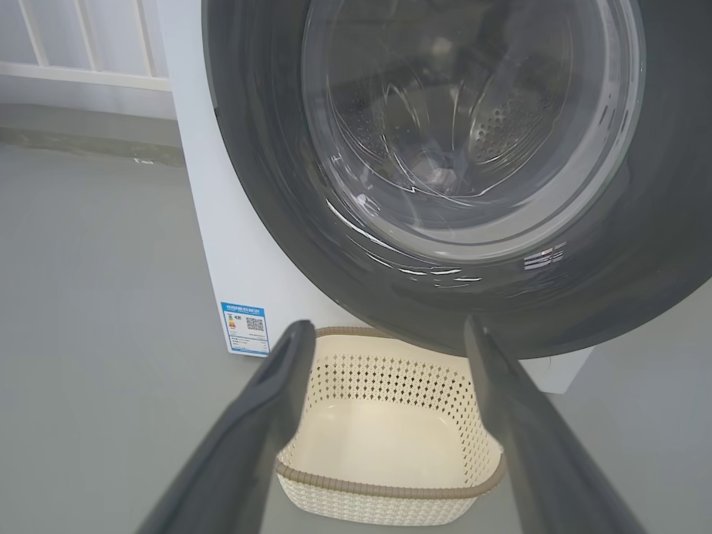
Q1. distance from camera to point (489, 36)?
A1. 35.3 cm

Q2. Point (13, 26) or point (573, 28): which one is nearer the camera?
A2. point (573, 28)

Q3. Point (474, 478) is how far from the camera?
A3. 46.8 cm

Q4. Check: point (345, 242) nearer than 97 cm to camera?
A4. yes

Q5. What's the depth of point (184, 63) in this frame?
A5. 38.7 cm

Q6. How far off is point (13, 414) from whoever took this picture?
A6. 57.0 cm

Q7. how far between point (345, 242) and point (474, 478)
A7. 34.4 cm

